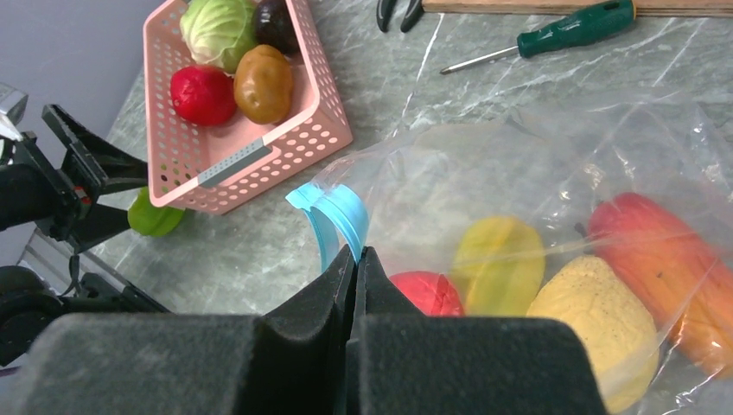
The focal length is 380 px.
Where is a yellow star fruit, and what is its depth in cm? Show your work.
Location: (500, 264)
Edges: (452, 266), (544, 266)
Span in the image = 544 - 452 = 92 px
Actual span ≈ 6.3 cm
Distance = focal length × actual span / span in the image = 380 × 6.3 / 92 = 26.0 cm
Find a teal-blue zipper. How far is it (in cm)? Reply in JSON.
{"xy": [342, 212], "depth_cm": 12.8}
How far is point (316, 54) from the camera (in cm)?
37.8
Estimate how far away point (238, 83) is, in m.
0.41
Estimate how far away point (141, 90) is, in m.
0.61
